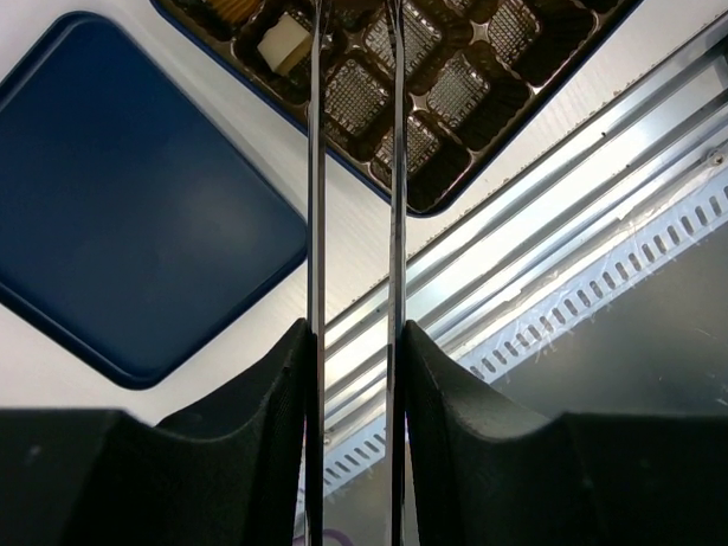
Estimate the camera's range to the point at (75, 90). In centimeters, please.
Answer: Approximately 26.1 cm.
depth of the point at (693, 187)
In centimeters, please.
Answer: It's roughly 32.0 cm from the lens.
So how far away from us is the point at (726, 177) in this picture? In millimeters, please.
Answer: The camera is 318 mm from the point at (726, 177).
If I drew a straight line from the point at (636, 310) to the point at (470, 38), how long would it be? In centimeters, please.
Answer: I get 25.5 cm.
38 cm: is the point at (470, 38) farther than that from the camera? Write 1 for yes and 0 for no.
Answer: 0
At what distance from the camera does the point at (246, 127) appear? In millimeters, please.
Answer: Close to 279 mm.
